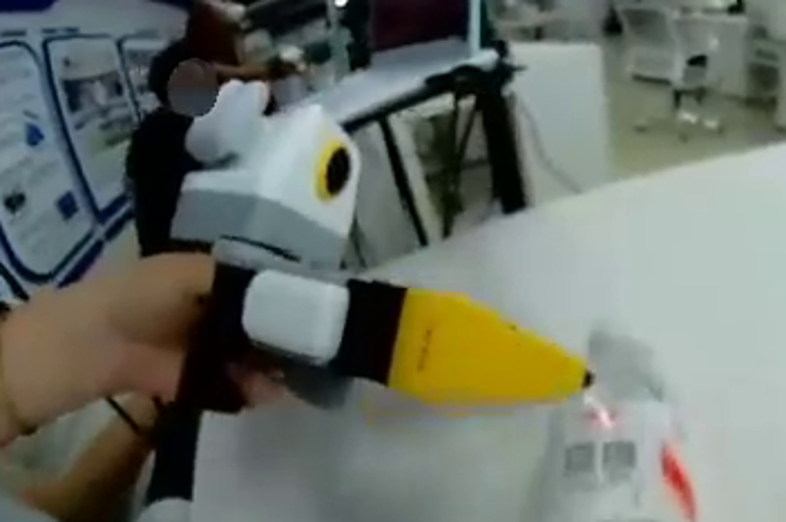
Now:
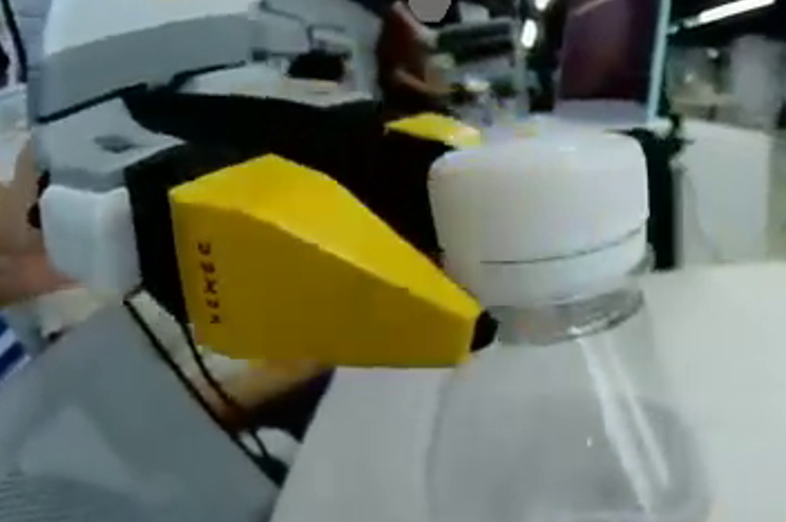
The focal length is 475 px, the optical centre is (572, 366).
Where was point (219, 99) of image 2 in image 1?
moved
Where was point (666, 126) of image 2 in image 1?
[492, 56]
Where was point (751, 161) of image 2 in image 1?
[584, 73]
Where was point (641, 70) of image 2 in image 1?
[458, 4]
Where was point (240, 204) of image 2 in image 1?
moved
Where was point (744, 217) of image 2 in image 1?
[586, 129]
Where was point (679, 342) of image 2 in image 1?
[553, 294]
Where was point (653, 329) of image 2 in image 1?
[520, 285]
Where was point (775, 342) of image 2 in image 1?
[657, 271]
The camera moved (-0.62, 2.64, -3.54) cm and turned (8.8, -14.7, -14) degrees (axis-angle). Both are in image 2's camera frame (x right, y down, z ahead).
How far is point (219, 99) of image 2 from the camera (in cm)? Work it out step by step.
Match in image 1: it moved, so can't triangulate
Depth by eye ~ 8.8 cm
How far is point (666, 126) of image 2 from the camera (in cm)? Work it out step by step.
Match in image 1: (492, 56)
Lens distortion: too large to triangulate
Depth by eye ~ 42.2 cm
